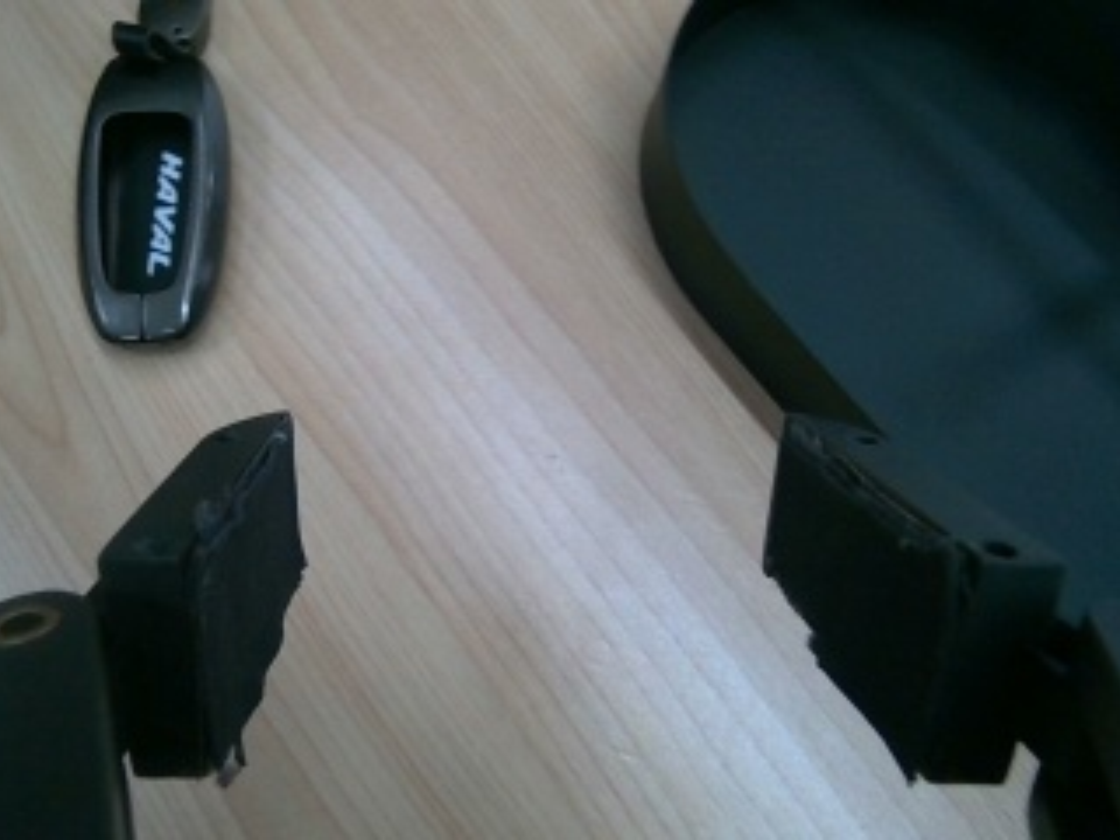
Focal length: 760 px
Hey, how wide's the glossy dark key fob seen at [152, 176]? About 3.9 cm.
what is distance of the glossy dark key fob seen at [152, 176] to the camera About 20.9 cm.
